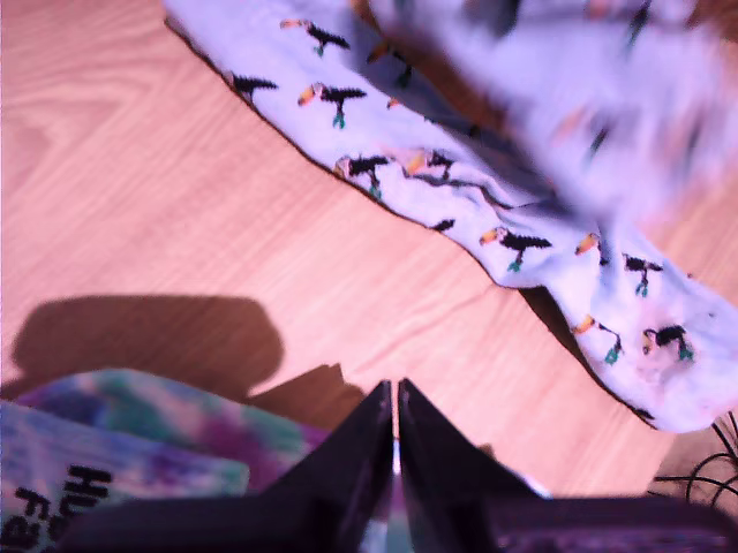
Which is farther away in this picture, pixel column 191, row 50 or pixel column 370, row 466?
pixel column 191, row 50

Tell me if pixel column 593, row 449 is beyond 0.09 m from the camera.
yes

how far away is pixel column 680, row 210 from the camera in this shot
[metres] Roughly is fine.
~0.27 m

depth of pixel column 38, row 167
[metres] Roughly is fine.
~0.20 m

